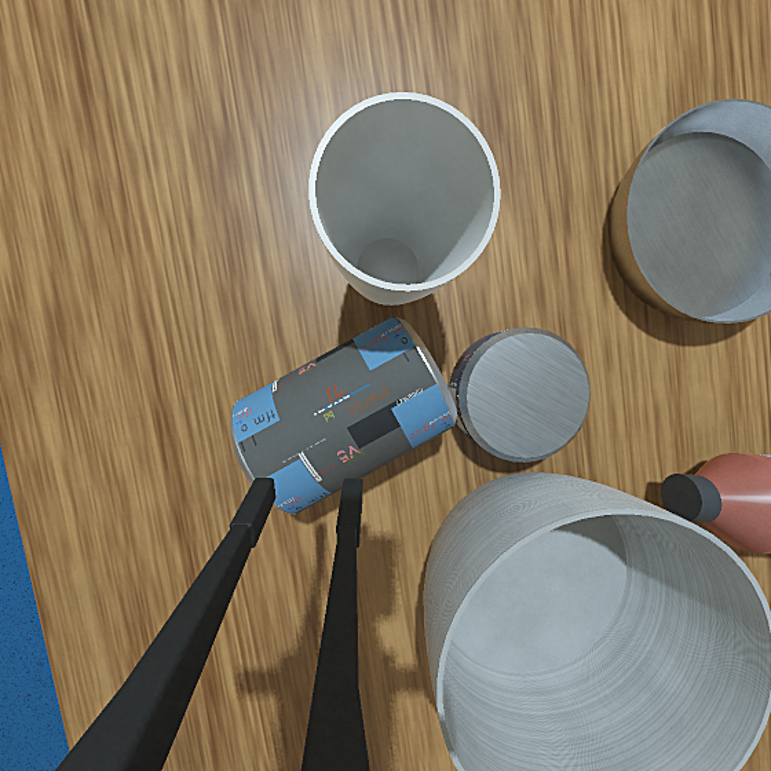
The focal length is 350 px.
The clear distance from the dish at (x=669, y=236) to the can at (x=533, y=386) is 0.064 meters.
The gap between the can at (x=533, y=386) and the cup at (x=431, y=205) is 0.048 meters.
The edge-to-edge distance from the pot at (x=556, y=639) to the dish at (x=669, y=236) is 0.122 meters.
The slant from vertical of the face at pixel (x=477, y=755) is 1 deg.
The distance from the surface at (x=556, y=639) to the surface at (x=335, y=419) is 0.244 meters.
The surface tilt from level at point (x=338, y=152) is 88 deg.
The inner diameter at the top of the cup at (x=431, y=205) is 0.067 meters.
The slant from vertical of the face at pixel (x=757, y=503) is 53 deg.
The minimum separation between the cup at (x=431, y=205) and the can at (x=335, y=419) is 0.006 meters.
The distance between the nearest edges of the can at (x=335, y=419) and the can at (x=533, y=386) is 0.006 meters.
